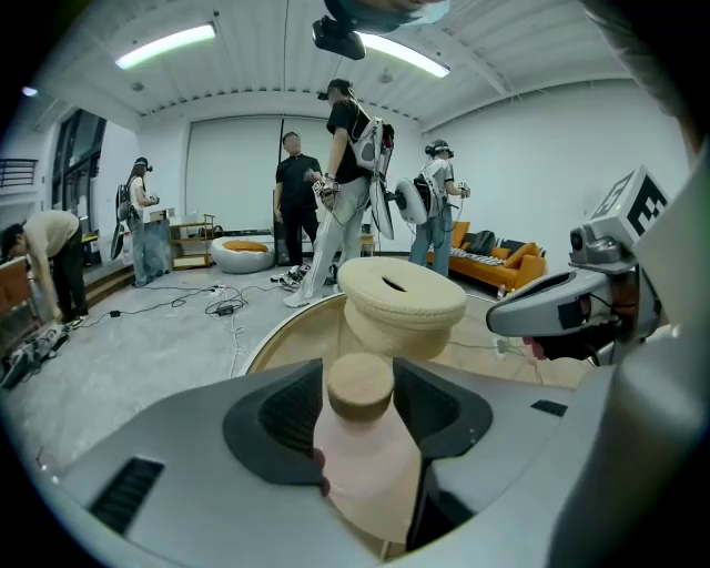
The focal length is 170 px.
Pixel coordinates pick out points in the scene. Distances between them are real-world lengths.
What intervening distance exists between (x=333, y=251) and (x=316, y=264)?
15.6 centimetres

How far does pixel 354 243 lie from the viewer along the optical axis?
133.6 cm

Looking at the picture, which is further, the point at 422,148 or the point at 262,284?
the point at 422,148

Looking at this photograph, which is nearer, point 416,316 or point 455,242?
point 416,316

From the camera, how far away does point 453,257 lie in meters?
2.04

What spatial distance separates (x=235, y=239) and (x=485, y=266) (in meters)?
3.83

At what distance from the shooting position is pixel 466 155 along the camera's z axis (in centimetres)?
213.9

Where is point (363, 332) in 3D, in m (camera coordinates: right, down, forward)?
(0.011, 0.064, 0.206)

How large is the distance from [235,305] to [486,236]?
3.00 meters

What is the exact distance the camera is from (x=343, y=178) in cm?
101.4

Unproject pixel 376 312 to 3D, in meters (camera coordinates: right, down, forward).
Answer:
(0.024, 0.035, 0.184)

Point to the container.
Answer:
(361, 455)

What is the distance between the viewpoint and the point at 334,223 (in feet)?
3.65

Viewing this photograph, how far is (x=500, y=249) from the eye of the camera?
1.76 m

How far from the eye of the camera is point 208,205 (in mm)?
2262

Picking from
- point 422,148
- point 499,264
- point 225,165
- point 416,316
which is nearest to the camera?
point 416,316

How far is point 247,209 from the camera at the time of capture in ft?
8.43

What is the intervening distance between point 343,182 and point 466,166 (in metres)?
2.64
